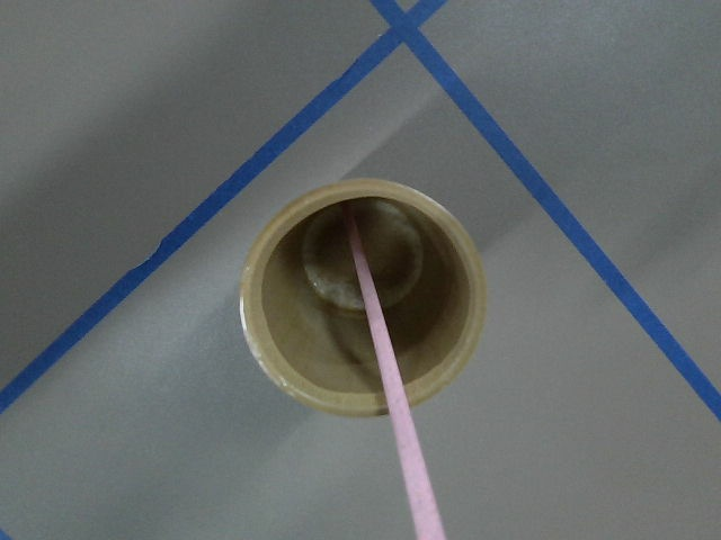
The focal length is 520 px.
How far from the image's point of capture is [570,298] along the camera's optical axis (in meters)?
0.30

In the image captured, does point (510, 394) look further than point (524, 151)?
Yes

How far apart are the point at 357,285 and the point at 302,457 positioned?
0.12 meters

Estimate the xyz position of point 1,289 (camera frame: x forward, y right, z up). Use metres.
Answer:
(0.304, -0.211, -0.012)

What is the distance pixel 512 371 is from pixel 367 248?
113 mm

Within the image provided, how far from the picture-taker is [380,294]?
29.0 cm

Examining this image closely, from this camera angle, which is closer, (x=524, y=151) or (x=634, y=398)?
(x=524, y=151)

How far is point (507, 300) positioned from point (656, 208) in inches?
3.75

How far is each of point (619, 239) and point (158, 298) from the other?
26.5 cm

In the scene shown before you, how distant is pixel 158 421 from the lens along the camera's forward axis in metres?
0.32

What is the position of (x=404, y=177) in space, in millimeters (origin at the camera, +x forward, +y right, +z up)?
(288, 24, 51)

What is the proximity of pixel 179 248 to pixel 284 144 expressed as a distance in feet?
0.28

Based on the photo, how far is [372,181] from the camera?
16.7 cm

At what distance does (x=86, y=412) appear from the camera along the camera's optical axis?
12.42 inches

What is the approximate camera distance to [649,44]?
274mm

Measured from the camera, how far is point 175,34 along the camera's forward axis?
279 millimetres

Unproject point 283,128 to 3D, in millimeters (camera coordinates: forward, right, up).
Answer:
(285, -43, 76)

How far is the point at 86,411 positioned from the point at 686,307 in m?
0.36

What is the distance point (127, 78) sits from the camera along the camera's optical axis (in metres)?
0.28

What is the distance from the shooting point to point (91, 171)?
29.2 centimetres

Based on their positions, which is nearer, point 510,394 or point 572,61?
point 572,61
